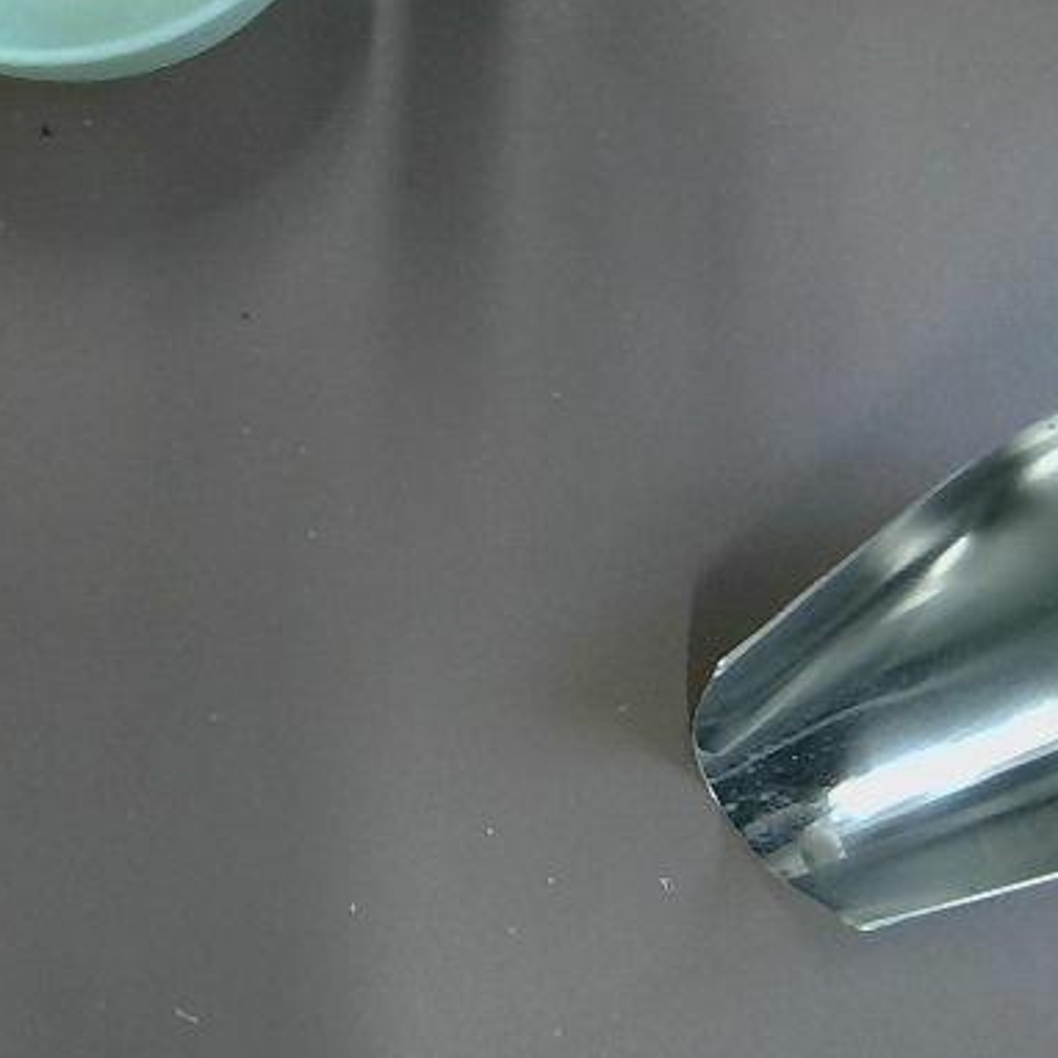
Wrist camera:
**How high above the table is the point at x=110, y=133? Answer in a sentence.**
Measured up from the table, the point at x=110, y=133 is at 0.0 in.

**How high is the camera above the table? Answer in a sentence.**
The camera is 12.2 in above the table.

